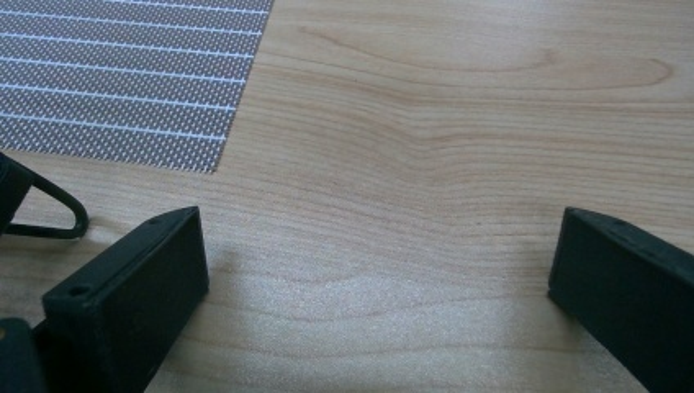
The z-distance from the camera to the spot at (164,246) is 0.068 m.
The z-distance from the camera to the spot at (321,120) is 0.121 m.
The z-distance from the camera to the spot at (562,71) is 0.132 m.
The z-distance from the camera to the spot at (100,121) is 0.121 m.
